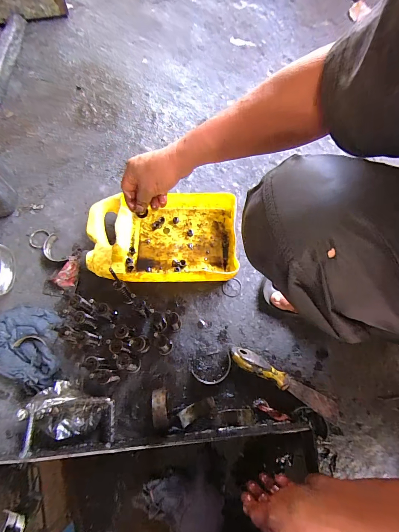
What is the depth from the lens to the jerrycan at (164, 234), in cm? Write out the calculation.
Edge pixels: (88, 237), (236, 238)
Actual size parallel to the image plane ≈ 29.6 cm
Apparent size = sqrt((236 - 88)^2 + (238 - 237)^2) = 148 px
Focal length ≈ 280 px
Distance = focal length * actual size / apparent size = 280 * 29.6 / 148 = 56.0 cm
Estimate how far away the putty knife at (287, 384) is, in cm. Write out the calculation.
Edge pixels: (231, 350), (339, 415)
Actual size parallel to the image plane ≈ 21.9 cm
Apparent size = sqrt((339 - 231)^2 + (415 - 350)^2) = 126 px
Distance = focal length * actual size / apparent size = 280 * 21.9 / 126 = 48.7 cm
